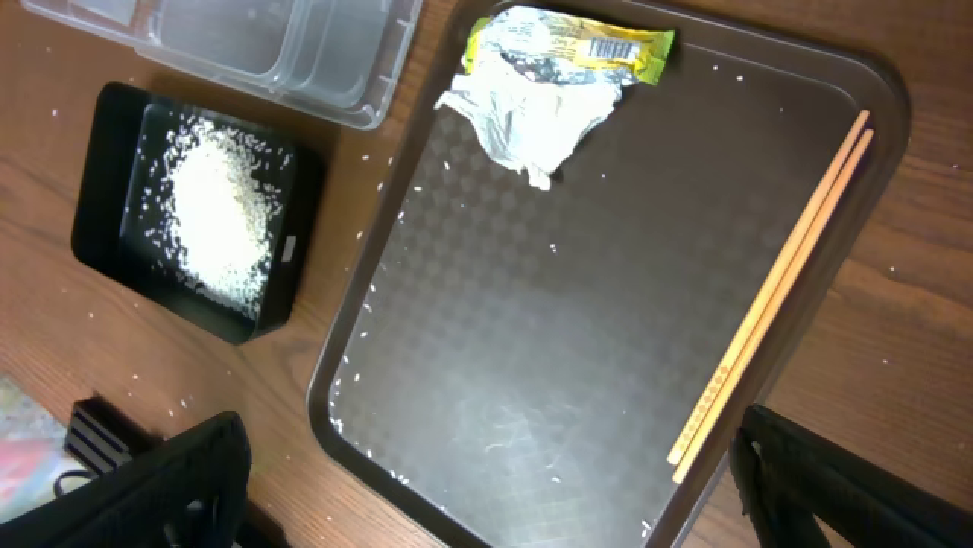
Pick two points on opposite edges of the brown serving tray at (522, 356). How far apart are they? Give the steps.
Real size ≈ 30.7 cm
Edge pixels: (385, 195), (791, 351)
Size in the image = √((791 − 385)² + (351 − 195)²) = 435 px
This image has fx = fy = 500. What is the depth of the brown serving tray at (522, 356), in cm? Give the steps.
Depth = focal length × real size / size in the image = 500 × 30.7 / 435 = 35.3 cm
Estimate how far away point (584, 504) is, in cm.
34.7
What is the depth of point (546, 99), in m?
0.327
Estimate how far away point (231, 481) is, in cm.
9.1
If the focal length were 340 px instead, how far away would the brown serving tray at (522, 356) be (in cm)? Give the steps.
Depth = focal length × real size / size in the image = 340 × 30.7 / 435 = 24.0 cm
